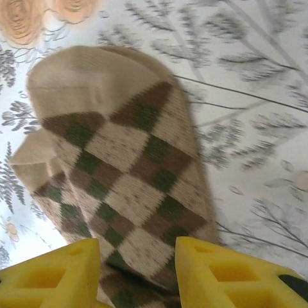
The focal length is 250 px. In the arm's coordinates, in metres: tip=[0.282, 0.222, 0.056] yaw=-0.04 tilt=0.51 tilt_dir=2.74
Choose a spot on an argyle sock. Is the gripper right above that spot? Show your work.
Argyle sock: pixel (126, 167)
Going straight down, the gripper lands at: (172, 206)
Error right in the picture ≈ -0.024 m
Error up in the picture ≈ 0.019 m
Picture right, in the arm's axes = (cos(yaw), sin(yaw)) = (cos(-0.04), sin(-0.04)) = (0.999, -0.040)
Picture up, in the arm's axes = (-sin(yaw), cos(yaw)) = (0.040, 0.999)
Move = error right × picture right + error up × picture up = -0.024 × (0.999, -0.040) + 0.019 × (0.040, 0.999) = (-0.023, 0.020) m
Target = tip + move = (0.282, 0.222) + (-0.023, 0.020) = (0.259, 0.242) m
Length of the move = √((-0.023)² + 0.020²) = 0.030 m
Lined up (within 0.02 m)? 0.030 ≥ 0.02, so no
